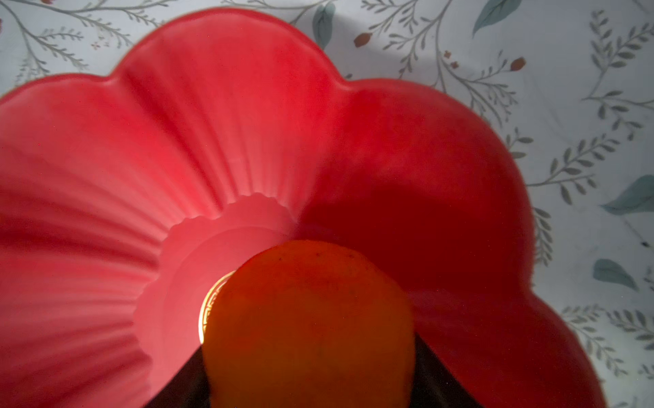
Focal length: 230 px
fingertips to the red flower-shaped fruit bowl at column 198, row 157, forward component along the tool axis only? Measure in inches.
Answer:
1.9 in
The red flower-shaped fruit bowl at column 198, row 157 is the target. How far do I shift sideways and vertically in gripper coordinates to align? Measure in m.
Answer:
left 0.056 m, up 0.053 m
